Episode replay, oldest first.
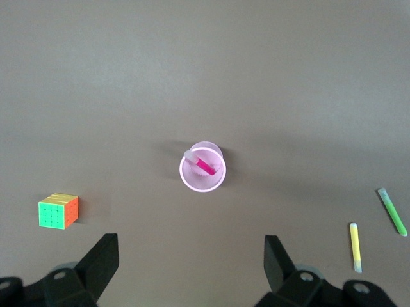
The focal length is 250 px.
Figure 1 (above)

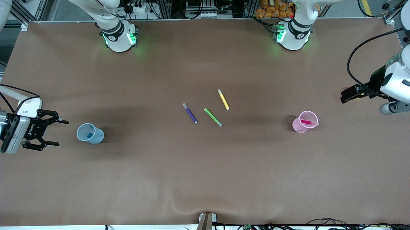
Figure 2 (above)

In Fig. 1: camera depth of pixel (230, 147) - 569 millimetres
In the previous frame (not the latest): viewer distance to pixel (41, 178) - 600 millimetres
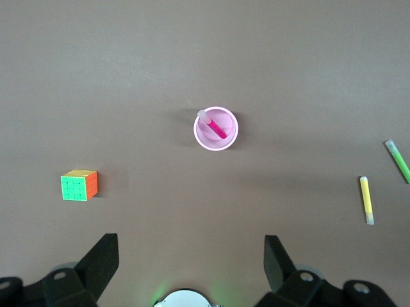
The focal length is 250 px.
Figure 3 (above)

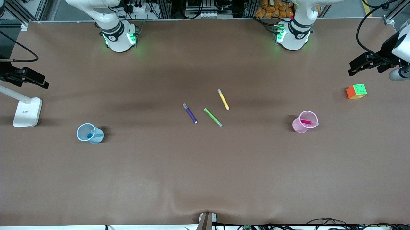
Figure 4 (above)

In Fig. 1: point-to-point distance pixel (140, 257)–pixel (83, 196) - 210 millimetres
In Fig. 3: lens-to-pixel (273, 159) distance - 612 millimetres
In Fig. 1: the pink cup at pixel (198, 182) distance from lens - 530 millimetres
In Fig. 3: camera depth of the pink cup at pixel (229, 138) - 548 millimetres
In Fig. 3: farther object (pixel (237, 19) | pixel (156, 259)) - Pixel (156, 259)
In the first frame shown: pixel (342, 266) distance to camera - 618 millimetres
